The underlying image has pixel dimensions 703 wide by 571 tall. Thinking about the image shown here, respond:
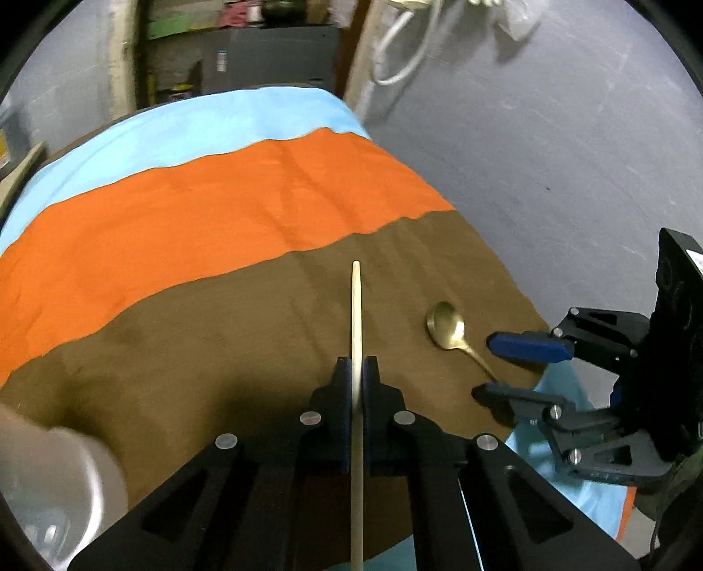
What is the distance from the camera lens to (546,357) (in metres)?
0.139

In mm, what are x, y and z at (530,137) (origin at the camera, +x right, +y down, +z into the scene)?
(434, -391, 469)

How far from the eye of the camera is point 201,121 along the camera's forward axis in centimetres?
22.3

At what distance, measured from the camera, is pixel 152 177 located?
0.173 m

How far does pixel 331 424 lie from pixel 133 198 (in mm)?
225

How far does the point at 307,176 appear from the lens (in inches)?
8.37

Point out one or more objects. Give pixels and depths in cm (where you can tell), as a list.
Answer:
- spoon (448, 330): 14.9 cm
- slender pale wooden chopstick (356, 308): 14.1 cm
- white cup-like vessel (56, 483)

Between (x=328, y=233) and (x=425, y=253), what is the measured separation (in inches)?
2.73

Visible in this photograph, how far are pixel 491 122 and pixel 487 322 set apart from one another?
2.174 ft

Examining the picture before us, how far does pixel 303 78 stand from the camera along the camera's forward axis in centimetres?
85.6

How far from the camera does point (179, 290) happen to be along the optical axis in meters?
0.129

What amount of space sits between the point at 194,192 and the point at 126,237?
0.216ft

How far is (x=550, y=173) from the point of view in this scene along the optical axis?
1.543 feet

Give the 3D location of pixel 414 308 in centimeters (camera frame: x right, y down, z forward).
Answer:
(3.6, 0.7, 15.7)

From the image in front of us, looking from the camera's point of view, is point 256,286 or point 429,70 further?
point 429,70

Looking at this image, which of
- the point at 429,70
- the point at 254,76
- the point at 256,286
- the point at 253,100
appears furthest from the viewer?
the point at 254,76

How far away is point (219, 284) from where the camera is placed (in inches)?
5.39

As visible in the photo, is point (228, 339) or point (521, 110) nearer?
point (228, 339)
